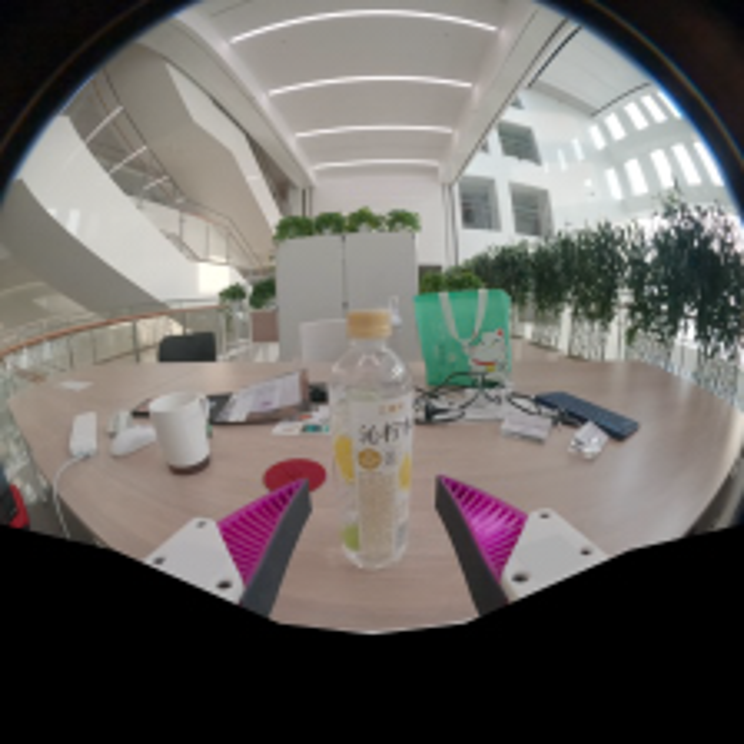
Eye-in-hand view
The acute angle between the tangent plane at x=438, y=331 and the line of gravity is 1°.
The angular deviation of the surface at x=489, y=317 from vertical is 6°.
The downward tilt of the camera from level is 14°.
